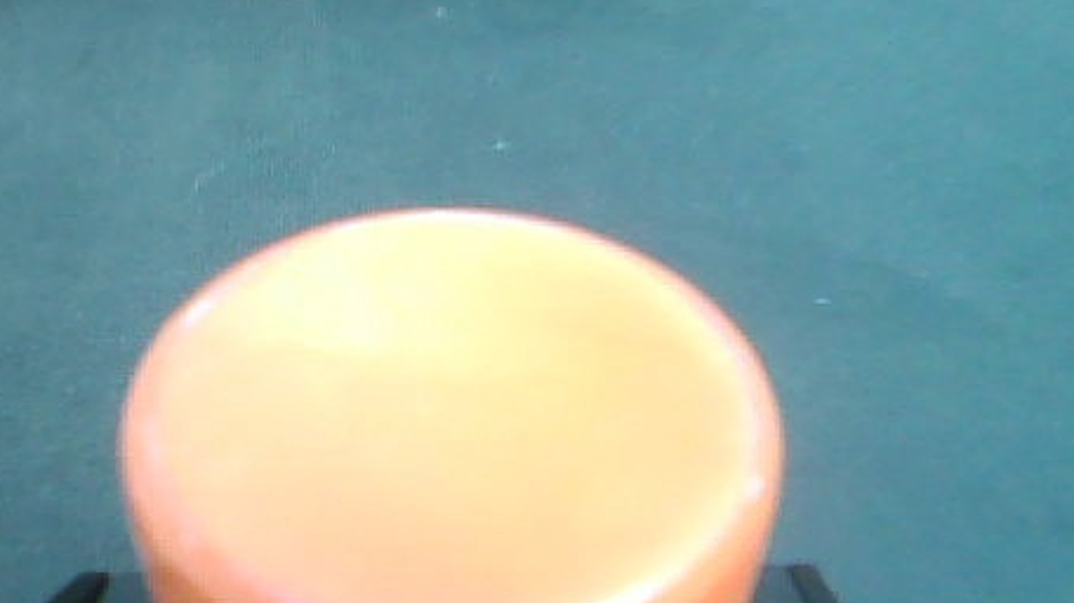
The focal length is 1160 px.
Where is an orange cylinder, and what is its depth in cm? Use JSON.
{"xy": [451, 458], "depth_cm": 8.1}
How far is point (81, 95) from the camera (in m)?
0.605
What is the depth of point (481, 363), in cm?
8.9
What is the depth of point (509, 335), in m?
0.091
